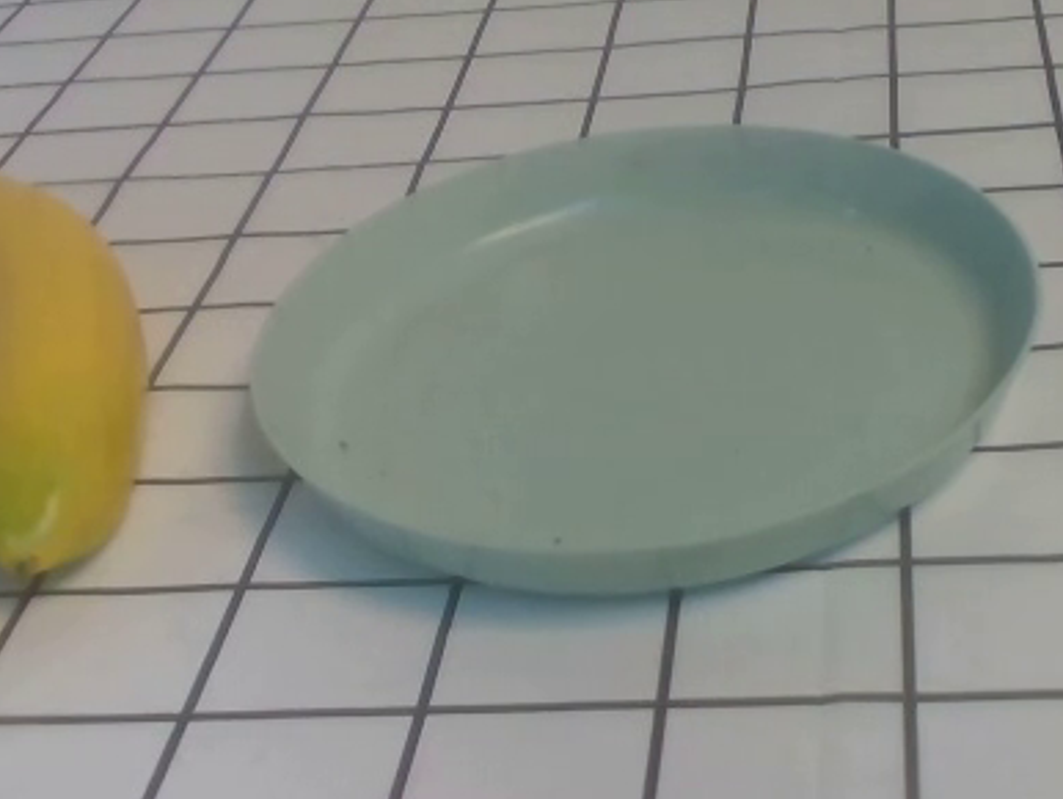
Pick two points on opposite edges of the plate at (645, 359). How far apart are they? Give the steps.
True size ≈ 18.4 cm
Edges: (257, 409), (1034, 312)
Size in pixels = √((1034 - 257)² + (409 - 312)²) = 783 px
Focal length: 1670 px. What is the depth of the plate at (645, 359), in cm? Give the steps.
Depth = focal length · true size / size in pixels = 1670 · 18.4 / 783 = 39.2 cm
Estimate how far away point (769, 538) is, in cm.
34.4
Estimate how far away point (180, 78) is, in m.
0.592
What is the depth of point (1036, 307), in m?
0.393
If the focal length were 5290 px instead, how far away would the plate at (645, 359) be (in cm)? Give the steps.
Depth = focal length · true size / size in pixels = 5290 · 18.4 / 783 = 124.3 cm
